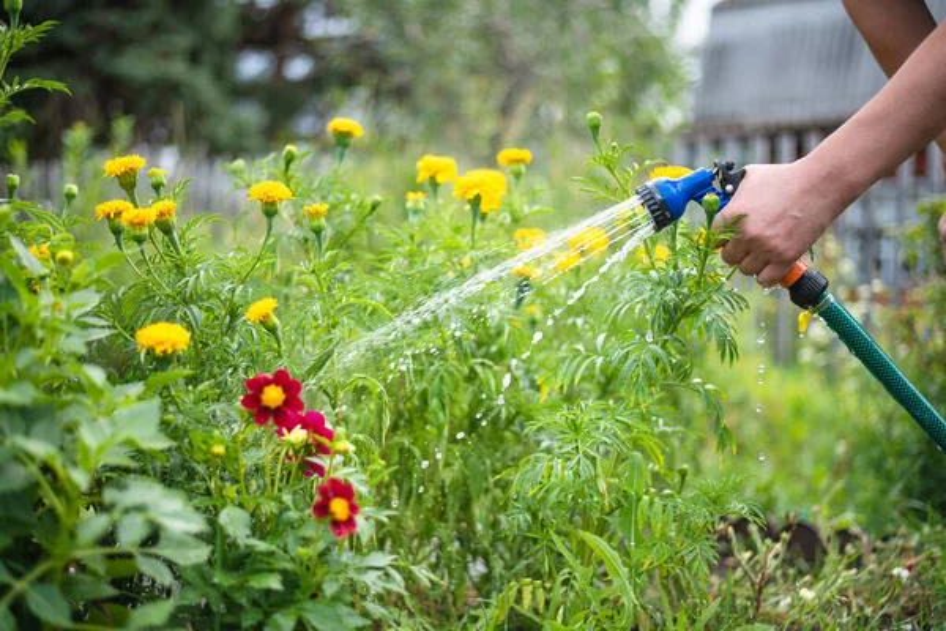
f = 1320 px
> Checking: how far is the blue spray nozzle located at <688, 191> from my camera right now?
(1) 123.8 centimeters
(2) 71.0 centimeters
1
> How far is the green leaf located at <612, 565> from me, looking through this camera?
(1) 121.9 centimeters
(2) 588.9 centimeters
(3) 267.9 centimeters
1
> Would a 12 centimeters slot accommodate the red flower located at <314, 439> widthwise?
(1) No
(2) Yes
2
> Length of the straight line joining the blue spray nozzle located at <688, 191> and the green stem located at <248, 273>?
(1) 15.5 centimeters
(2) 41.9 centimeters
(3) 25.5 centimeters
2
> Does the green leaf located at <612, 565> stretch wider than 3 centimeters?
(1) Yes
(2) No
2
